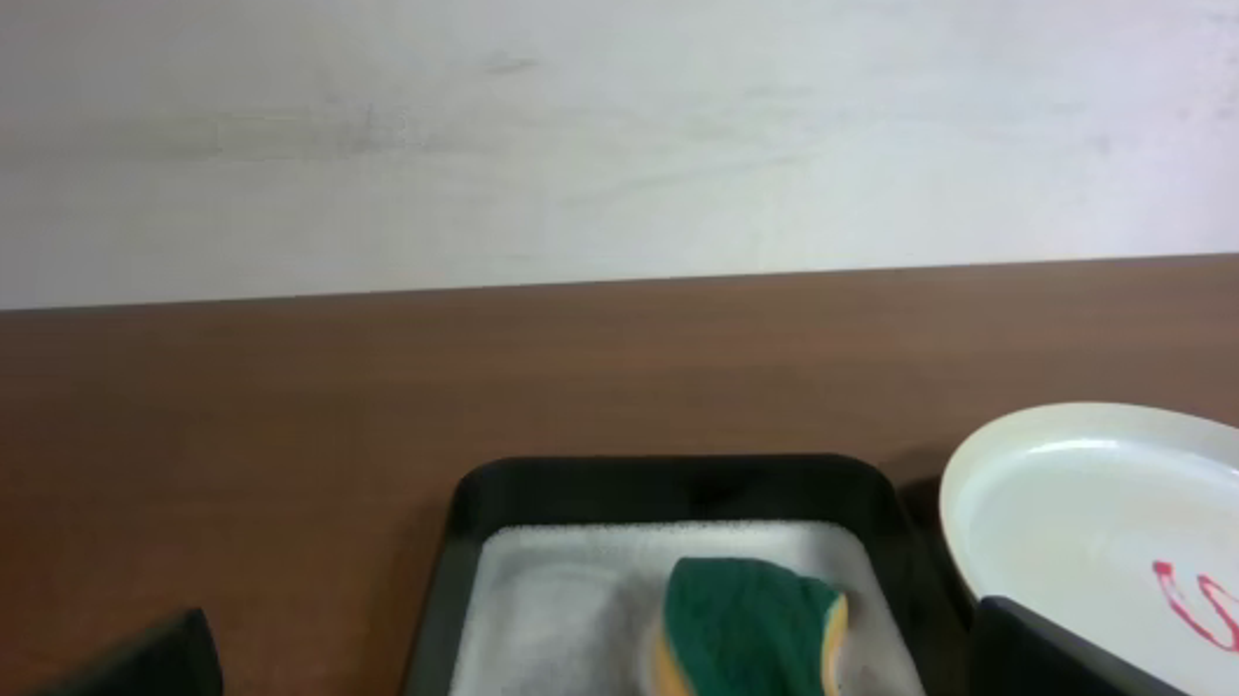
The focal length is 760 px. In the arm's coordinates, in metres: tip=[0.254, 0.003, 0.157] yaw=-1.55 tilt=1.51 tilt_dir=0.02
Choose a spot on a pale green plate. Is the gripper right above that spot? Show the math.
Pale green plate: at (1158, 568)
Where the gripper would land: below the image
Offset right in the image: about 0.230 m
Offset up in the image: about 0.167 m
Image right, in the arm's axes = (cos(yaw), sin(yaw)) = (cos(-1.55), sin(-1.55)) = (0.021, -1.000)
Image up, in the arm's axes = (-sin(yaw), cos(yaw)) = (1.000, 0.021)
Move = offset right * image right + offset up * image up = 0.230 * (0.021, -1.000) + 0.167 * (1.000, 0.021) = (0.172, -0.226) m
New position = tip + move = (0.254, 0.003) + (0.172, -0.226) = (0.426, -0.223) m
Length of the move = sqrt(0.172^2 + (-0.226)^2) = 0.284 m
Lined up (within 0.02 m)? 0.284 >= 0.02, so no
